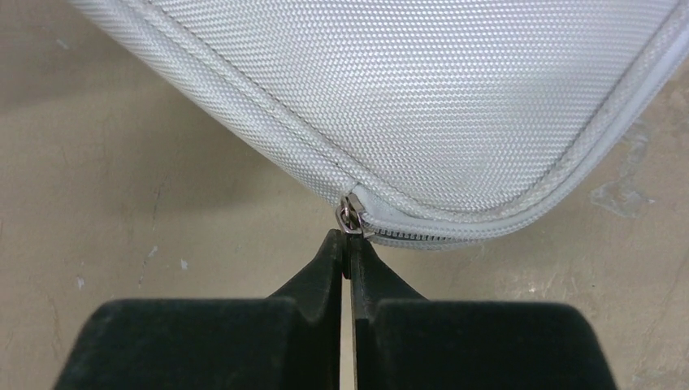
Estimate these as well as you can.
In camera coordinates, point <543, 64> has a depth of 0.102 m.
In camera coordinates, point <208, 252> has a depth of 0.222 m.
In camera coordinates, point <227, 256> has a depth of 0.222 m.
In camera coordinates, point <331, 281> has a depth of 0.091 m.
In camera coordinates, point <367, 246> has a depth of 0.120 m.
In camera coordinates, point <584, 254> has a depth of 0.211 m.
